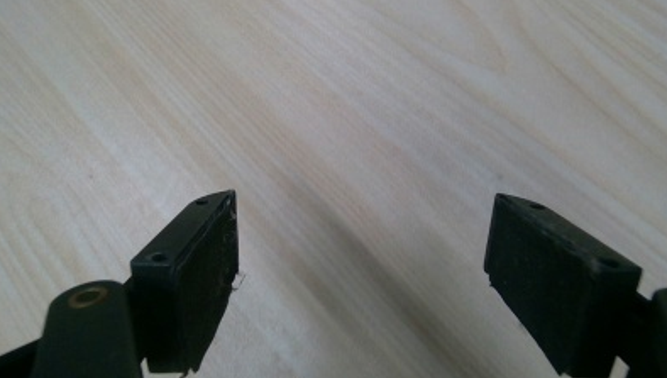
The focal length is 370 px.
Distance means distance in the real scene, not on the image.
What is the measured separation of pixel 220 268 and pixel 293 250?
0.053 meters

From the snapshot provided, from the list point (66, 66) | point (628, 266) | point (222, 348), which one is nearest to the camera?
point (628, 266)

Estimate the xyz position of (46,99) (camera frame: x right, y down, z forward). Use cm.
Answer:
(-12.0, -3.8, 15.0)

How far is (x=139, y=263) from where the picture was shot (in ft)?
0.204

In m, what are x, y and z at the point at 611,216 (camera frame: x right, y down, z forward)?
(0.097, 0.010, 0.130)

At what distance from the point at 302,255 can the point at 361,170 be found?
0.038 metres

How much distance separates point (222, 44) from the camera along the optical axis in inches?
5.88

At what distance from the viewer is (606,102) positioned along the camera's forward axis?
13.7 cm

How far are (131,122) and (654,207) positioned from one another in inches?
7.76

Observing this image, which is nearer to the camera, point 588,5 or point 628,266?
point 628,266

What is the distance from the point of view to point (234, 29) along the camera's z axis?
150 millimetres

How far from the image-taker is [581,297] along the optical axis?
66 mm

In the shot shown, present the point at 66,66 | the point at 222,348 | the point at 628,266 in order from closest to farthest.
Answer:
1. the point at 628,266
2. the point at 222,348
3. the point at 66,66

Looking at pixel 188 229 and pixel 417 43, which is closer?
pixel 188 229

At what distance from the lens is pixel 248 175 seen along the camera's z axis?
14.0cm

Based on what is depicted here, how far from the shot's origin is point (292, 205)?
137 mm

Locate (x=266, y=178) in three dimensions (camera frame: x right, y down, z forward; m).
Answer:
(-0.025, -0.004, 0.139)

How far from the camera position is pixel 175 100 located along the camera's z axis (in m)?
0.147

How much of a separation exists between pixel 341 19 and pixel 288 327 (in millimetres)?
120

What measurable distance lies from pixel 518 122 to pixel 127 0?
0.554ft

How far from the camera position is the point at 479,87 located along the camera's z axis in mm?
140

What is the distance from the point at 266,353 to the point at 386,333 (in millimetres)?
43
